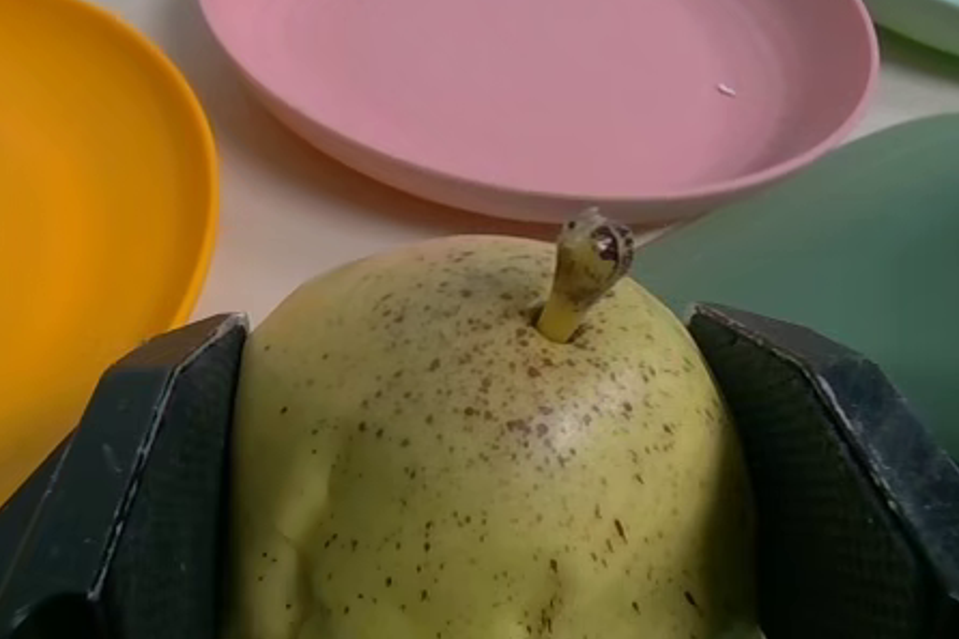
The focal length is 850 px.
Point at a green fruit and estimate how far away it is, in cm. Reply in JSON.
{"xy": [493, 573], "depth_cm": 6.9}
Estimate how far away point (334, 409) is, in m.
0.079
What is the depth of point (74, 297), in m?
0.180
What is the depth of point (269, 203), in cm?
21.0
